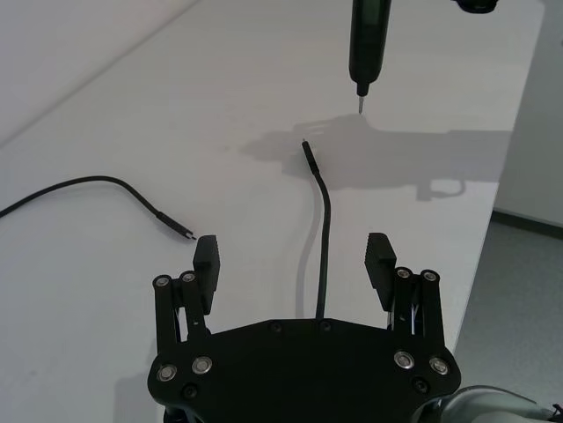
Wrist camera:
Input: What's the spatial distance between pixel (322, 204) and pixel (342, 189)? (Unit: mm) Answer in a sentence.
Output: The 3D distance between pixel (322, 204) and pixel (342, 189) comes to 25 mm.
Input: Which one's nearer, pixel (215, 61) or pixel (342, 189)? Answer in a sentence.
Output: Between pixel (215, 61) and pixel (342, 189), the lens is nearest to pixel (342, 189).
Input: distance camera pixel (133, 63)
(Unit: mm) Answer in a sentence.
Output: The range from the camera to pixel (133, 63) is 498 mm.
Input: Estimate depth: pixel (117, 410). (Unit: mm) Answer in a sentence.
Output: The picture puts pixel (117, 410) at a depth of 203 mm.
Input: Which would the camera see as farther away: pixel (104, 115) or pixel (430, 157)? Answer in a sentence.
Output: Comparing pixel (104, 115) with pixel (430, 157), the object at greater depth is pixel (104, 115).
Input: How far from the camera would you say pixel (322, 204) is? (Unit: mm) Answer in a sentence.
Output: Pixel (322, 204) lies at roughly 297 mm from the camera.
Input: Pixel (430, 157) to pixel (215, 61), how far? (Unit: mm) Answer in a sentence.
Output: Measured in 3D, the distance from pixel (430, 157) to pixel (215, 61) is 322 mm.
